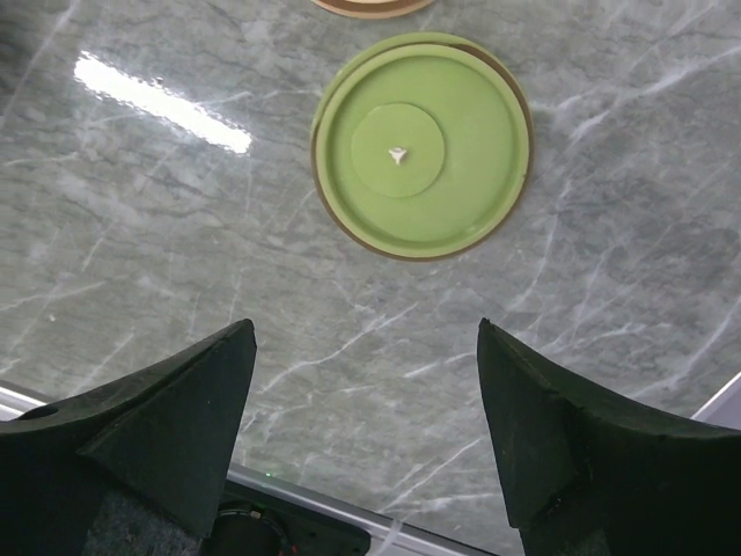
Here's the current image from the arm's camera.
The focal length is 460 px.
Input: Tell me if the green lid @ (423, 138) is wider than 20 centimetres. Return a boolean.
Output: False
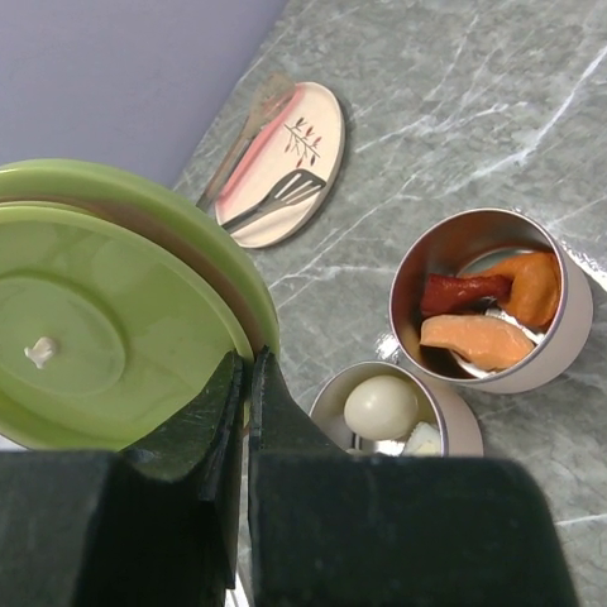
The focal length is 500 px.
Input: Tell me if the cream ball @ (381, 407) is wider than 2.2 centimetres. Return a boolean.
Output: True
